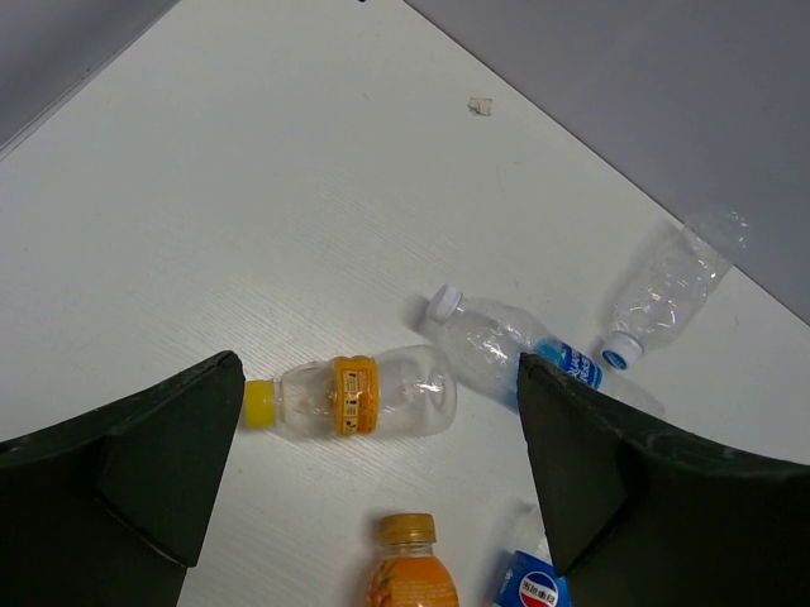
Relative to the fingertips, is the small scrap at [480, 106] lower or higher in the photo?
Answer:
Higher.
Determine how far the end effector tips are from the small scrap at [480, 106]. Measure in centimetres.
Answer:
42.7 cm.
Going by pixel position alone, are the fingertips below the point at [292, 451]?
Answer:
No.
